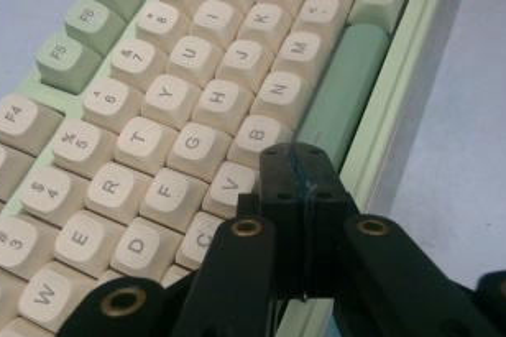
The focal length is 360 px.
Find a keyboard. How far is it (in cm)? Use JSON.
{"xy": [86, 199], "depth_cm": 11.5}
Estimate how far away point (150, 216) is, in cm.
11.1
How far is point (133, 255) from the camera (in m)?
0.106
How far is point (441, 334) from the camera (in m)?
0.047
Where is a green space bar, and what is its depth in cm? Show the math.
Pixel: (327, 129)
Edges: (323, 82), (366, 101)
Apparent size = sqrt((366 - 323)**2 + (101 - 82)**2) = 47 px
True size ~ 1.6 cm
Distance = focal length * true size / apparent size = 360 * 1.6 / 47 = 12.3 cm
